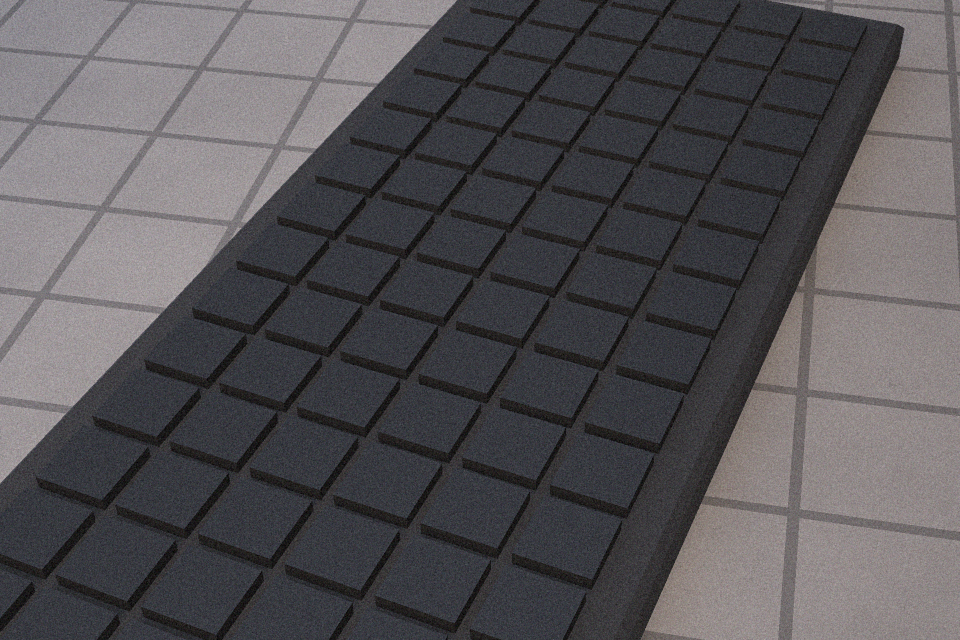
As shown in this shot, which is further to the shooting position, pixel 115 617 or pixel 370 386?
pixel 370 386

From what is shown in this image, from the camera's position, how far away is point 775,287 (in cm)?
33.4

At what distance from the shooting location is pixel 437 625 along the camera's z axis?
26.2 centimetres

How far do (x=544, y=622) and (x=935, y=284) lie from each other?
0.15m

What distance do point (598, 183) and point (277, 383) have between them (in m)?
0.10

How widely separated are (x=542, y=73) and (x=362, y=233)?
8.6 centimetres

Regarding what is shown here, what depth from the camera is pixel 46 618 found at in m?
0.26

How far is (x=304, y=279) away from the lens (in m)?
0.34

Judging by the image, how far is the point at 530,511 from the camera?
28.3 centimetres

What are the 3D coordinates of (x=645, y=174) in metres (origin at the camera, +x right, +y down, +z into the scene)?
(0.042, -0.037, 0.365)

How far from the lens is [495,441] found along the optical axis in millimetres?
294

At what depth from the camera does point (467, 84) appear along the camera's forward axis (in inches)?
15.93

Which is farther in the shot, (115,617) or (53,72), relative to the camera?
(53,72)

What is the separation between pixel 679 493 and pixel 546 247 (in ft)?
0.26

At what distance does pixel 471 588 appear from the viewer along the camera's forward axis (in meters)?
0.27

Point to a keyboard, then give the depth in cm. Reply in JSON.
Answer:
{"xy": [462, 342], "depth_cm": 31.8}

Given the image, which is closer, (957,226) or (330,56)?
(957,226)

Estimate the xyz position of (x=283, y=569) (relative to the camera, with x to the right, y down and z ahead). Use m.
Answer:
(-0.037, 0.047, 0.274)
